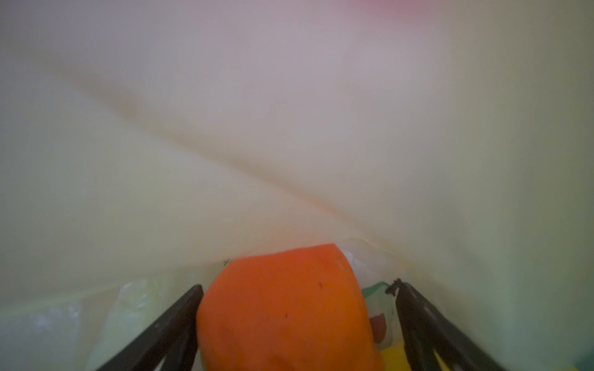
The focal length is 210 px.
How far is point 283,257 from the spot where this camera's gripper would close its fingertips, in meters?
0.017

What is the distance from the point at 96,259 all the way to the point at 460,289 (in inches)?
9.42

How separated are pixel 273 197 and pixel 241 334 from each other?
3.72 inches

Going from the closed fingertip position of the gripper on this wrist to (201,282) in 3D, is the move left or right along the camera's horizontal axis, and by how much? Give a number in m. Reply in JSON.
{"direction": "left", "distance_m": 0.060}

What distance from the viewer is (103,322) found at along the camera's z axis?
11.5 centimetres

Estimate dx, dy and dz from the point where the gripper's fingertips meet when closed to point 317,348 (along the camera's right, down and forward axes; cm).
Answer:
(0.7, 0.7, -2.1)

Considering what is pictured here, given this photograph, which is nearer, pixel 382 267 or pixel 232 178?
pixel 382 267

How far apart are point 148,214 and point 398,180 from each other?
0.197 metres

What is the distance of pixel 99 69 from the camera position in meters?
0.204

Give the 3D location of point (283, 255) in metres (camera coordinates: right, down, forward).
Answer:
(-0.008, 0.034, 0.097)

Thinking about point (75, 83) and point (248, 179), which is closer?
point (248, 179)

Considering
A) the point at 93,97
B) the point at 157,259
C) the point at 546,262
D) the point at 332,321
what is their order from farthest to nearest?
the point at 93,97 → the point at 546,262 → the point at 157,259 → the point at 332,321

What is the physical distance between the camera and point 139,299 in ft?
0.399

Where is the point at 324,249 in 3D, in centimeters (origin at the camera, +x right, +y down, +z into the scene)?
(1.2, 3.3, 10.0)

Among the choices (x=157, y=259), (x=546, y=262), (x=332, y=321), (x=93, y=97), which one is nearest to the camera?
(x=332, y=321)

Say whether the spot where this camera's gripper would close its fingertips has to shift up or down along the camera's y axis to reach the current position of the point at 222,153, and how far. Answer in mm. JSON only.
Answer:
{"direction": "up", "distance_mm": 69}

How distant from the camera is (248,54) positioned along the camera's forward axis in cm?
23.2

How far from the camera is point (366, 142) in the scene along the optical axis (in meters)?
0.197

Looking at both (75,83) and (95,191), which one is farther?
(75,83)

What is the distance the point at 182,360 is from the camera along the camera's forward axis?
7.9cm

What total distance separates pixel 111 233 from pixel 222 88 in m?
0.147

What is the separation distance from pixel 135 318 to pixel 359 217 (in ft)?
0.502

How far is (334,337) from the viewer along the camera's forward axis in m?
0.076

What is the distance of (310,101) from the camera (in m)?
0.215

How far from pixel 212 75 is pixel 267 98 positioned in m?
0.065

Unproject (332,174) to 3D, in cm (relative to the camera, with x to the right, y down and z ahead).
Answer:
(2.8, -0.2, 17.7)

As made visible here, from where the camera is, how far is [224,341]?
2.92 inches
